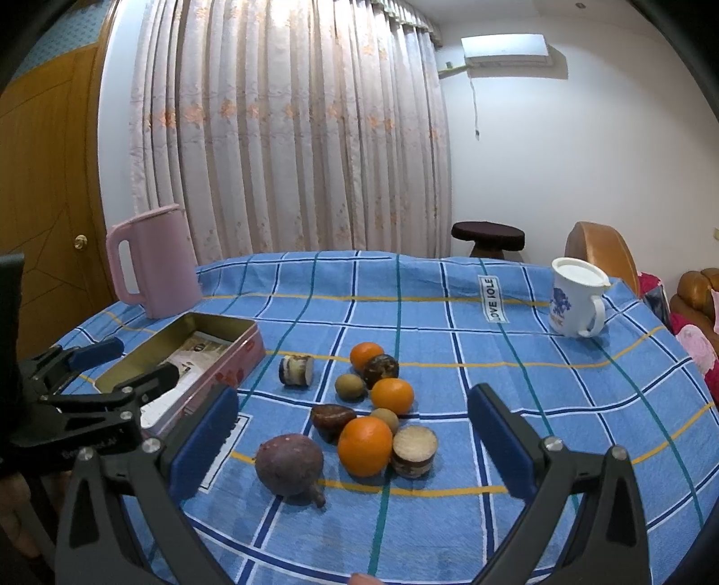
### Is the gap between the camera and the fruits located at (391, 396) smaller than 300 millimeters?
Yes

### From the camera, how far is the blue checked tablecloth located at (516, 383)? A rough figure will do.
The depth is 255 millimeters.

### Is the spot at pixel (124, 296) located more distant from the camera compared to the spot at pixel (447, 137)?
No

